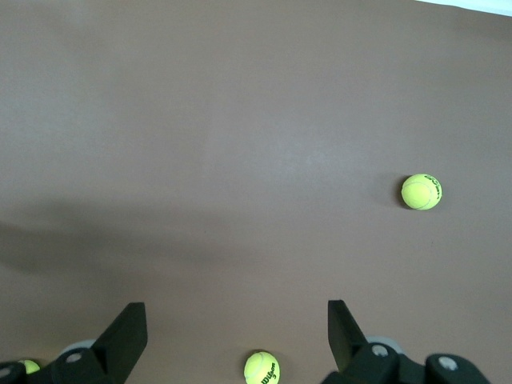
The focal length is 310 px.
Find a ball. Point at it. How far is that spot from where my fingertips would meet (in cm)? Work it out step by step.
Where the fingertips would meet: pixel (237, 306), depth ≈ 16.4 cm
Ball: pixel (422, 192), depth ≈ 54.5 cm
Forward = object depth - fingertip depth = 54.5 - 16.4 = 38.1 cm
Right of the fingertips ≈ 30.2 cm
Down from the fingertips ≈ -6.1 cm
Total distance = √(forward² + right² + down²) = √(38.1² + 30.2² + (-6.1)²) = 49.0 cm
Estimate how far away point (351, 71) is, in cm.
58.7
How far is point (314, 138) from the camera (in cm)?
59.3
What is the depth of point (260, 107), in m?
0.590
